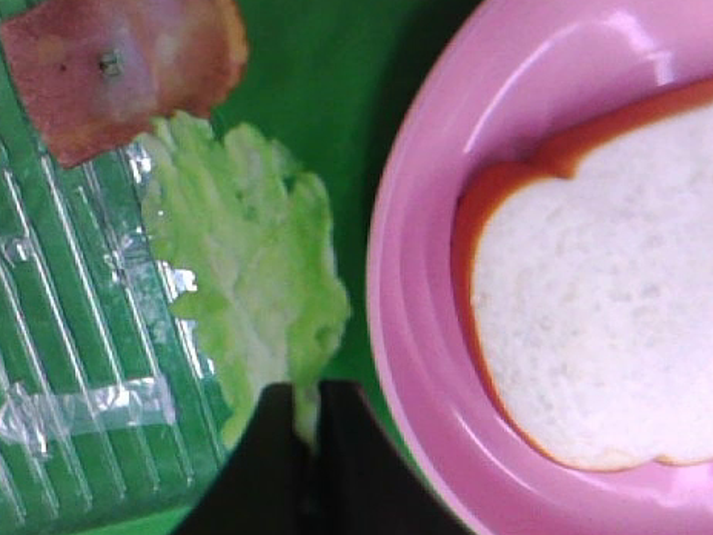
> What's the z-distance of pixel column 532, row 481 from the camera?
23 cm
> How far does the camera sit from pixel column 411, row 165?
19 cm
> Tell me if pixel column 146, row 79 is beyond 30 cm from the camera. Reply YES or NO.
NO
> Estimate the true distance between pixel column 146, row 79 and pixel column 411, row 165.
8 cm
> Could you estimate how far pixel column 676, row 166 is from the camera?
20 cm
> Could you estimate how far pixel column 132, row 303 is from the camera?
22 cm
